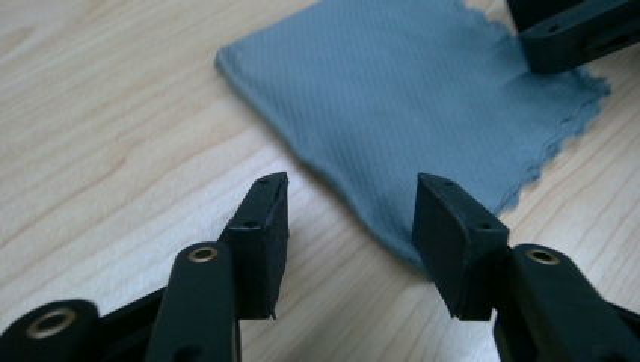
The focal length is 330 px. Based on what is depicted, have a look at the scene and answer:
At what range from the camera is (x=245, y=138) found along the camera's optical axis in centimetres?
12.9

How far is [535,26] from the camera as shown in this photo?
0.134 metres

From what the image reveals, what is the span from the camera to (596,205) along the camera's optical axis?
0.387 ft

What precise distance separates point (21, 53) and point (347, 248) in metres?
0.168

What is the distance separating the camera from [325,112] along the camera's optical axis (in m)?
0.134

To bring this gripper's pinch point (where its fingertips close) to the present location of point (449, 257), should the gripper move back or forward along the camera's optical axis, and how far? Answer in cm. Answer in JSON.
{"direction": "back", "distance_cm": 3.7}

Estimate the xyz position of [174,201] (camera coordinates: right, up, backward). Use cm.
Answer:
(-5.2, -0.7, -11.7)

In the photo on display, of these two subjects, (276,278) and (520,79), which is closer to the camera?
(276,278)

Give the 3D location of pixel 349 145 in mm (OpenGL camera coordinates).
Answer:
(12, 13, -126)

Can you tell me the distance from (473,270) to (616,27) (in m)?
0.114

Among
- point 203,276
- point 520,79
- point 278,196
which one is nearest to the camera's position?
point 203,276

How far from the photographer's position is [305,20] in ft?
0.519

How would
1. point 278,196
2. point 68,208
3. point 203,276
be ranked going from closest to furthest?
1. point 203,276
2. point 278,196
3. point 68,208

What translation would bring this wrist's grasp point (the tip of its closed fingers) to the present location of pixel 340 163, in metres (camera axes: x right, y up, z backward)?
(-0.003, 0.013, -0.010)

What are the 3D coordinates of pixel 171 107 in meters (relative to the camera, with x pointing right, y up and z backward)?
(-0.061, 0.030, -0.135)

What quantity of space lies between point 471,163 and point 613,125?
6.7 centimetres

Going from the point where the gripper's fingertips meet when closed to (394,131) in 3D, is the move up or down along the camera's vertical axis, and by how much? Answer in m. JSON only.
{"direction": "up", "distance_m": 0.026}

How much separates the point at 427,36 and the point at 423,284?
114 millimetres

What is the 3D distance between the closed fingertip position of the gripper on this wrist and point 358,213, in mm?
6

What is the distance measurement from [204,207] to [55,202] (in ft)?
0.176

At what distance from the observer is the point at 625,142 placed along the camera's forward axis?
0.131 meters

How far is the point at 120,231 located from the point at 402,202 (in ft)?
0.323

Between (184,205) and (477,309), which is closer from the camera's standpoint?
(477,309)

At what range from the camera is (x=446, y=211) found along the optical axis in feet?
0.251

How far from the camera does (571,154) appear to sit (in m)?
0.127

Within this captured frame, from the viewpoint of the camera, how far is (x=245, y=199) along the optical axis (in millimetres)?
83

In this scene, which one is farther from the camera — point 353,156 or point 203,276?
point 353,156
